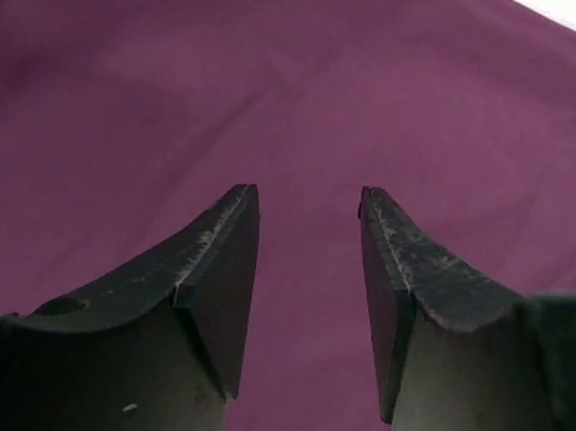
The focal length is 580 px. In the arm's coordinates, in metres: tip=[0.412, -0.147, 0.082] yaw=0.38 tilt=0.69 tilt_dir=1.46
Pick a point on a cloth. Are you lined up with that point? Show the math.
Cloth: at (298, 50)
Where the gripper would land, going straight down: (247, 126)
Offset right in the image ~ 0.020 m
Offset up in the image ~ 0.026 m
Image right, in the arm's axes = (cos(yaw), sin(yaw)) = (cos(0.38), sin(0.38)) = (0.929, 0.371)
Image up, in the arm's axes = (-sin(yaw), cos(yaw)) = (-0.371, 0.929)
Move = offset right * image right + offset up * image up = 0.020 * (0.929, 0.371) + 0.026 * (-0.371, 0.929) = (0.009, 0.032) m
Goal = tip + move = (0.412, -0.147) + (0.009, 0.032) = (0.421, -0.115) m
Distance to move = sqrt(0.009**2 + 0.032**2) = 0.033 m
Lined up (within 0.02 m)? 0.033 >= 0.02, so no
